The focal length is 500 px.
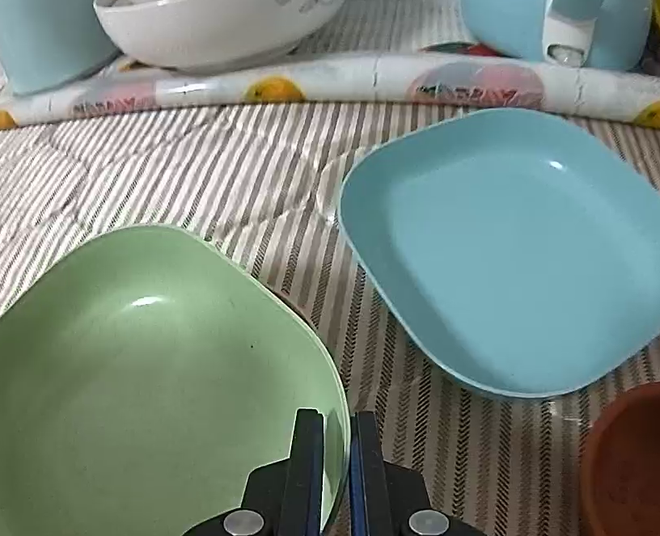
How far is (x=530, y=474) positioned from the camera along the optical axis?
0.159 meters

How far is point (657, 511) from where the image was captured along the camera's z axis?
0.430ft

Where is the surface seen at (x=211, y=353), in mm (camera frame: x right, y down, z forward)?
(-40, 29, 163)

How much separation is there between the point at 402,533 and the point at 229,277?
0.111 m

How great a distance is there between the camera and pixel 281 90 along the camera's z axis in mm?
294

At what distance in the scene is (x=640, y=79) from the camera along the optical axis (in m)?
0.253

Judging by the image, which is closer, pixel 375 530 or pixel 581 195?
pixel 375 530

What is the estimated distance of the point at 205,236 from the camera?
0.805 ft

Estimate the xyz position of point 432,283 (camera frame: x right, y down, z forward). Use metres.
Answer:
(0.044, 0.006, 0.212)

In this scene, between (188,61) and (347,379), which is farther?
(188,61)

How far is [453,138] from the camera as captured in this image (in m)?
0.240

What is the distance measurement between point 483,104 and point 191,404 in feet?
0.773

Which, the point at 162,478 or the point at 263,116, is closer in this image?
the point at 162,478

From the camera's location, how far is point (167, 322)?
179 millimetres

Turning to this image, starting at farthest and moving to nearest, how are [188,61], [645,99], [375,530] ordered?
[188,61]
[645,99]
[375,530]

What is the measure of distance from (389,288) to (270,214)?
3.19 inches

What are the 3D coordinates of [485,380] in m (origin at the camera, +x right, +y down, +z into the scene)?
(0.060, 0.043, 0.181)

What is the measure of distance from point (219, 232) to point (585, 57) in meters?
0.252

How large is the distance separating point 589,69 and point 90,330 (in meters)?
0.308

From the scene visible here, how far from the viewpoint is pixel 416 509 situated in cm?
8.2

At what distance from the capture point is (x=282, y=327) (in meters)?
0.148

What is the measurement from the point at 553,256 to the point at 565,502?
0.109m

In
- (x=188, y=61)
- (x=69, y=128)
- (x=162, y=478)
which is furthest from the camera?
(x=69, y=128)
